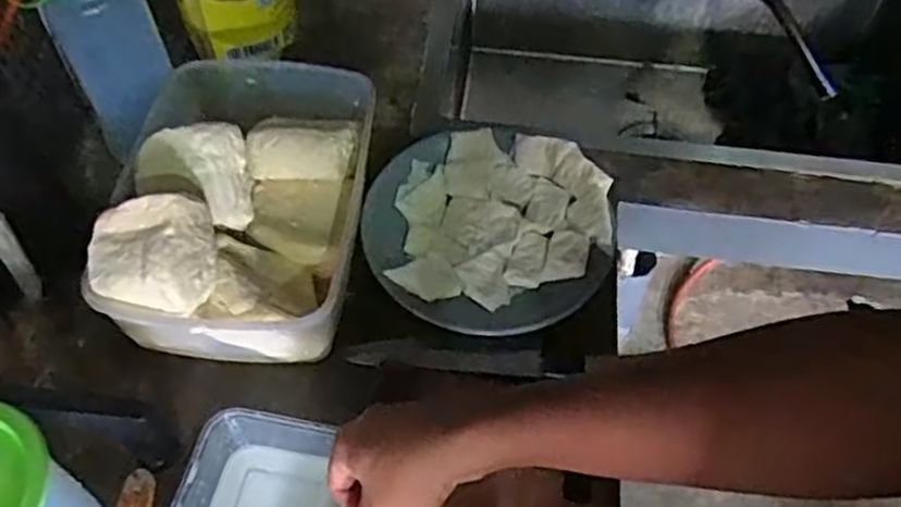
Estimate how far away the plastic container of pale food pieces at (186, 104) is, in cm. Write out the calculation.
Edges: (228, 59), (226, 360)
Real size ≈ 25.1 cm
Size in the image = sqrt((228 - 226)^2 + (360 - 59)^2) = 301 px
Focal length ≈ 770 px
Distance from the camera = focal length * real size / size in the image = 770 * 25.1 / 301 = 64.2 cm
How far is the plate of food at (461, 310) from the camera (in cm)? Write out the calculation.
Edges: (375, 177), (579, 309)
Real size ≈ 21.6 cm
Size in the image = sqrt((579 - 375)^2 + (309 - 177)^2) = 243 px
Distance from the camera = focal length * real size / size in the image = 770 * 21.6 / 243 = 68.4 cm
